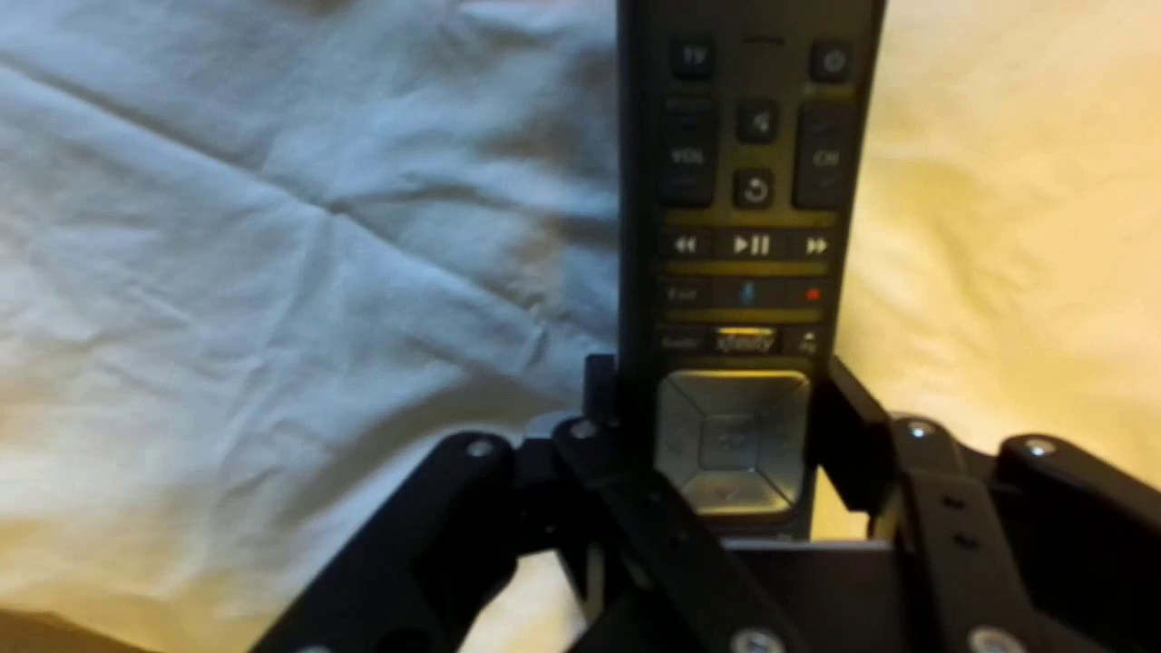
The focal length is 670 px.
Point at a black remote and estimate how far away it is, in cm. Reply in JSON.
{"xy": [747, 71], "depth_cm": 11.9}
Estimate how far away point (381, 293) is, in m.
0.18
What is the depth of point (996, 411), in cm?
20.3
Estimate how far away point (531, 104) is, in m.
0.17
